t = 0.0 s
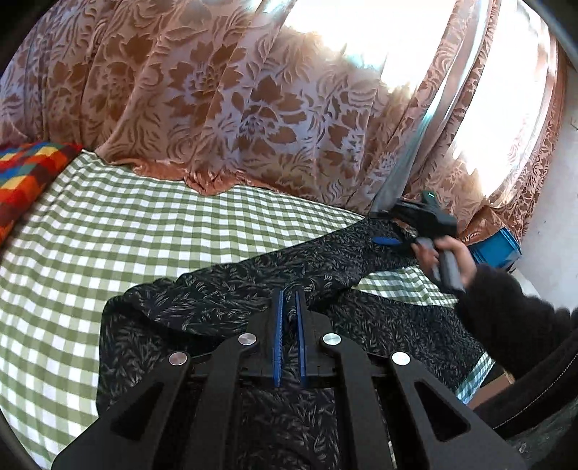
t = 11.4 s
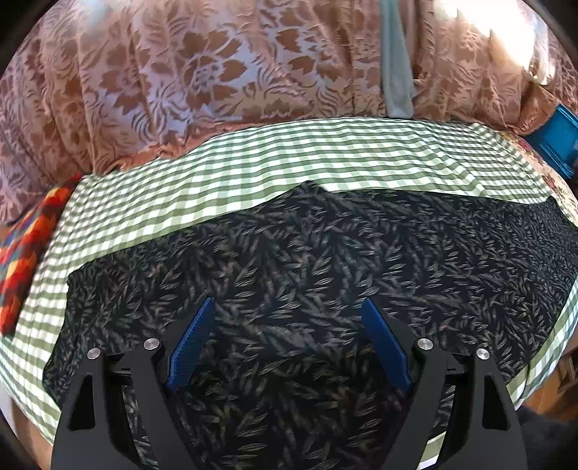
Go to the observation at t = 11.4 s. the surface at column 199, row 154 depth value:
359mm
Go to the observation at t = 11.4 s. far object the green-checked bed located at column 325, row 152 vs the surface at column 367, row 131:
The surface at column 367, row 131
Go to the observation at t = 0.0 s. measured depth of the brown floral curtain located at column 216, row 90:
305mm
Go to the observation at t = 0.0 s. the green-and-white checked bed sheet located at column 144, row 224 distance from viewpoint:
286mm
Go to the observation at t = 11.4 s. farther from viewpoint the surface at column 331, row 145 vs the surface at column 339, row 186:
The surface at column 331, row 145
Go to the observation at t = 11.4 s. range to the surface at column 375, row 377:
108mm
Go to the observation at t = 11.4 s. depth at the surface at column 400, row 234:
183mm
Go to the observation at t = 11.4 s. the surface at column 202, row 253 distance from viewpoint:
173mm
